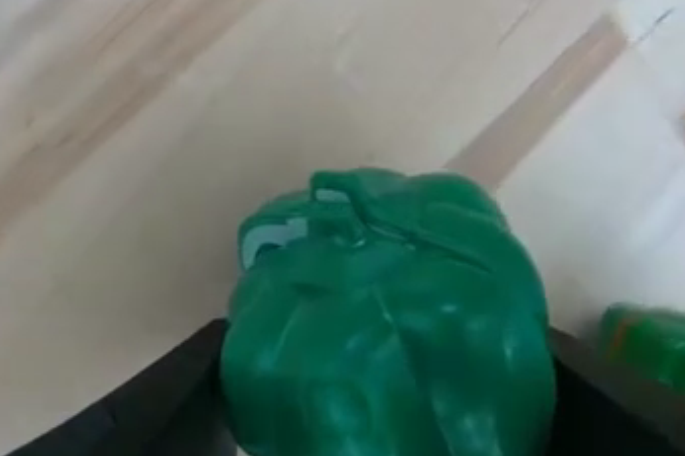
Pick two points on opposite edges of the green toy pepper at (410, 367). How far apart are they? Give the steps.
Actual size ≈ 4.3 cm
Endpoints: (225, 341), (556, 389)
Size in the image = √((556 − 225)² + (389 − 341)²) = 334 px
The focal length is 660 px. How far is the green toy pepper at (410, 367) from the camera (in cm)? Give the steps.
Depth = focal length × actual size ÷ size in the image = 660 × 4.3 ÷ 334 = 8.5 cm
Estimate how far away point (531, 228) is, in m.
0.129
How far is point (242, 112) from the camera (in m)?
0.110
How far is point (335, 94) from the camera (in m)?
0.113
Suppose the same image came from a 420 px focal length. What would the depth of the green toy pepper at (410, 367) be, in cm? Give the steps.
Depth = focal length × actual size ÷ size in the image = 420 × 4.3 ÷ 334 = 5.4 cm
